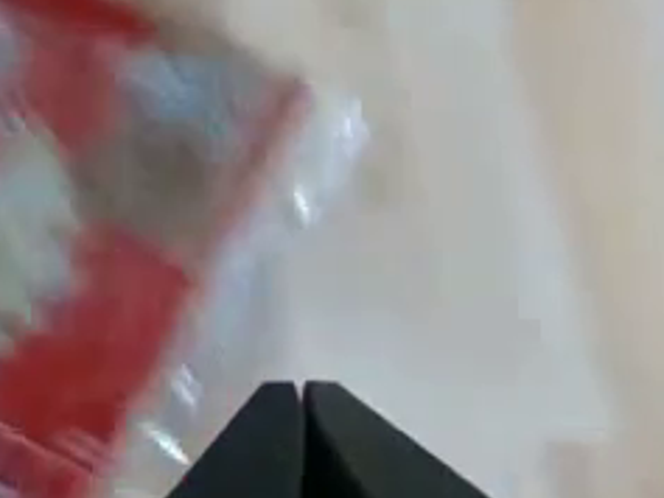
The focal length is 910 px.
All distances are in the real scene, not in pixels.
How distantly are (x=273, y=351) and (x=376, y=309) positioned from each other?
0.109 feet

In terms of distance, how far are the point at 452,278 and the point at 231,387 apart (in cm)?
7.4

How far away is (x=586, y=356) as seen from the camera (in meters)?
0.28

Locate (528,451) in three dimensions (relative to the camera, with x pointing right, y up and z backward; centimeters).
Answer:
(5.4, -5.7, -26.3)

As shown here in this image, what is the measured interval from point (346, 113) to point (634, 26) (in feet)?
0.35

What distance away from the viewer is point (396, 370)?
0.26 m

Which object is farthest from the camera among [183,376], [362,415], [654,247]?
[654,247]

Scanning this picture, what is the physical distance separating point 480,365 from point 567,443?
3.2cm

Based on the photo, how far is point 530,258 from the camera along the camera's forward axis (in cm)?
28.4

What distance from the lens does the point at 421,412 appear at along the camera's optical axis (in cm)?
26.0

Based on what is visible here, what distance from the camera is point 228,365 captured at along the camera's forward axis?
25.3 cm

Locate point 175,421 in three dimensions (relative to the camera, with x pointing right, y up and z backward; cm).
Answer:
(-4.3, -4.7, -24.4)

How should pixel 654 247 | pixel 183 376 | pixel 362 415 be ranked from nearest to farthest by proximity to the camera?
1. pixel 362 415
2. pixel 183 376
3. pixel 654 247

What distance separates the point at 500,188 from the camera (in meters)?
0.29

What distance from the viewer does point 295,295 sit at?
265 millimetres

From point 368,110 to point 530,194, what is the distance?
0.185 ft

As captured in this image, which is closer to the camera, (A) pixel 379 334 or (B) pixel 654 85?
(A) pixel 379 334

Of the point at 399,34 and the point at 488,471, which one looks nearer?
the point at 488,471

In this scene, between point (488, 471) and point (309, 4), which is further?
point (309, 4)

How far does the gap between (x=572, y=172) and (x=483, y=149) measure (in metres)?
0.03

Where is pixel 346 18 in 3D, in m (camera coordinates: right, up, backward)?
(0.004, 0.075, -0.302)

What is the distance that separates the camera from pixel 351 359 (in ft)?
0.86

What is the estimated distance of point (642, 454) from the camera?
270mm
